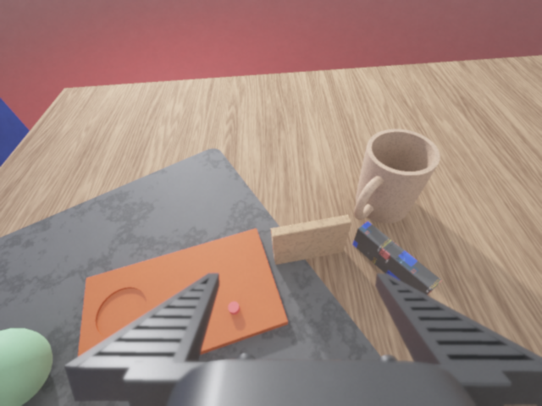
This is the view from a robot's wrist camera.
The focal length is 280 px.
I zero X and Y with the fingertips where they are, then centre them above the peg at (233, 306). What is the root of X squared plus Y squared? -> 0.073 meters
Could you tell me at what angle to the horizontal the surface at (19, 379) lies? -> 66°
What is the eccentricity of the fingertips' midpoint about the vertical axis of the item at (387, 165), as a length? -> 0.220 meters
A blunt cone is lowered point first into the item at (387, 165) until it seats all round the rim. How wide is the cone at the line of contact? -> 0.064 meters
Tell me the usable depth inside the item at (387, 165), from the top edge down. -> 0.083 meters
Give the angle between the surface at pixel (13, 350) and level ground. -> 47°
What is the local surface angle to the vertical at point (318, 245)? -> 0°
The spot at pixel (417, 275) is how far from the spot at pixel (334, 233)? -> 0.088 meters
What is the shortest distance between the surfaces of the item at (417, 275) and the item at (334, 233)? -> 0.014 meters
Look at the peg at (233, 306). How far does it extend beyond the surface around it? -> 0.007 meters
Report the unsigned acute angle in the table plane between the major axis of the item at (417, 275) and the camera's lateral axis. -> 52°
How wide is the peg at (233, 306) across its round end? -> 0.011 meters
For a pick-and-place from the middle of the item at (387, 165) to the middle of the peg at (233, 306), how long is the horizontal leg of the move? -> 0.230 meters
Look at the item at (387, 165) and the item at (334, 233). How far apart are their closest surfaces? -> 0.019 meters
